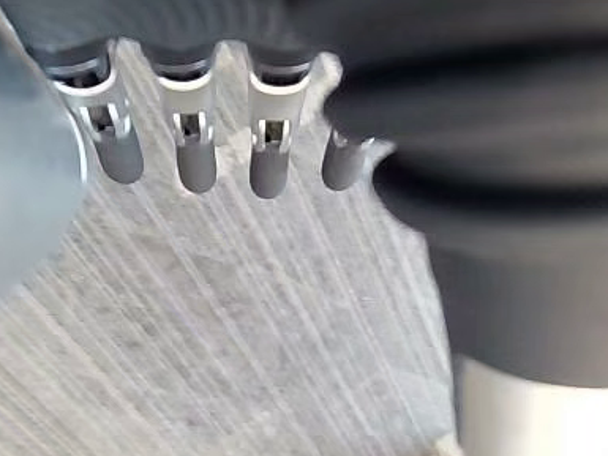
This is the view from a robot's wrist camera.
Q: How far does the camera sit from the surface at (382,455) (inches)?
A: 38.5
Q: How far does the camera sit from the surface at (501,311) (inches)?
A: 2.6
Q: How far does the camera sit from the surface at (11,59) (inches)?
A: 5.5
Q: How far does the camera sit from the surface at (390,280) (inches)?
A: 34.1
Q: How far does the camera sit from the surface at (438,239) (inches)?
A: 2.5
Q: How far does the camera sit from the surface at (92,415) (inches)?
A: 26.5
Q: Range to the surface at (458,382) (inches)?
A: 3.4
Q: Based on this photo, what's the distance between the surface at (458,382) and the surface at (390,280) (inches)?
A: 31.2
